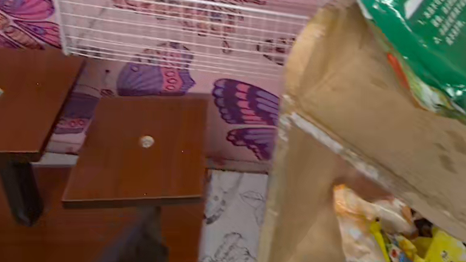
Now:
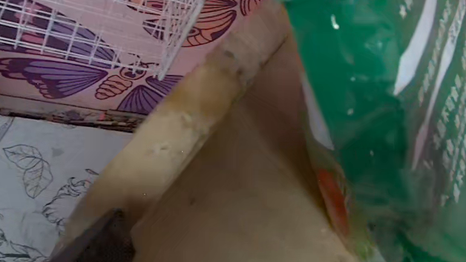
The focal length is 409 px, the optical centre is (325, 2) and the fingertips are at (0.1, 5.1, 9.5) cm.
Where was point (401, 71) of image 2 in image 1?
out of view
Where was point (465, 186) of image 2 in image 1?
[458, 41]
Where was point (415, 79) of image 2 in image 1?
out of view
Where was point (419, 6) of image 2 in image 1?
out of view
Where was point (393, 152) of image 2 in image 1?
[391, 15]
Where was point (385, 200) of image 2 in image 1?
[400, 41]
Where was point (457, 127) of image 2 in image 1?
[445, 13]
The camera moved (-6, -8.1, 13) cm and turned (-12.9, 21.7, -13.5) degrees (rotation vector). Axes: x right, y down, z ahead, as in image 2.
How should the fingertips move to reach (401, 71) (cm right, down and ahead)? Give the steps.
In image 1: out of view, so can't triangulate
Estimated depth ~ 8.7 cm
Right of the camera = (x - centre x) * depth / focal length = (401 - 325) * 8.7 / 409 = 1.6 cm
Down from the camera = (y - centre y) * depth / focal length = (71 - 2) * 8.7 / 409 = 1.5 cm
From the fingertips = (right, down, depth) - fingertips = (1.6, 1.5, 8.7) - (0.1, 5.1, 9.5) = (1.5, -3.6, -0.8) cm
Between the fingers? no
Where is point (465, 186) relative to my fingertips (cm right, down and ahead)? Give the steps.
In image 1: (458, 41)
Lens distortion: small
Without the rotation = (458, 41) rotated by (12.9, -21.7, 13.5) degrees = (298, -41)
Parallax in y = -41 - 186 = -227 px
Pixels from centre = -41 - 2 = -43 px
Depth = (focal length * move down - pixels from centre * move ahead) / parallax = (409 * (-8.1) - (-43) * 13) / (-227) = (-3312.9 - (-559)) / (-227) = -2753.9 / (-227) = 12.1 cm
Right of the camera ~ 4.1 cm
Down from the camera ~ 5.1 cm
From the fingertips = (right, down, depth) - fingertips = (4.1, 5.1, 12.1) - (0.1, 5.1, 9.5) = (4.0, 0.0, 2.6) cm
Between the fingers? no
